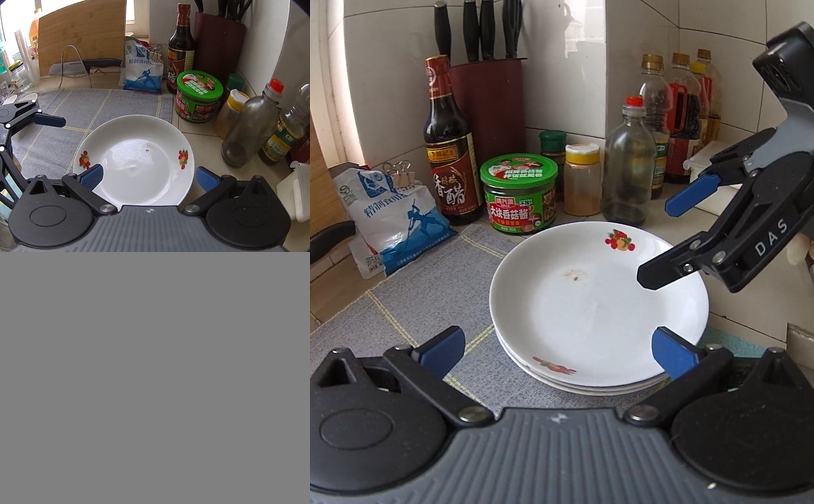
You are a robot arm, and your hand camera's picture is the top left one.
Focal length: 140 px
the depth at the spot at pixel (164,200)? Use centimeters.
That's 18.9cm.
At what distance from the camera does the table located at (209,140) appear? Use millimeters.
The table located at (209,140) sits about 282mm away.
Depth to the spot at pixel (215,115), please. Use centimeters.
The depth is 32.4cm.
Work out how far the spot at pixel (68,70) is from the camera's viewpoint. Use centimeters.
That's 39.3cm.
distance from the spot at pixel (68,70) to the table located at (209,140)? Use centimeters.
That's roughly 46.6cm.
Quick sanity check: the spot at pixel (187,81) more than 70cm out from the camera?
no
